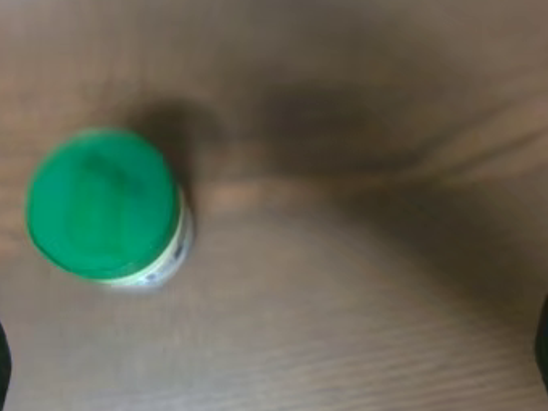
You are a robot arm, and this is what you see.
**Suppose a check flags an error unless the green lid sits left of the gripper from the camera's view. Would the check pass?
Options: yes | no**
yes

**Assuming grippers parked at each side edge of the image and the closer one picks things up, will the right gripper pick up the green lid?
Options: no | yes**
no

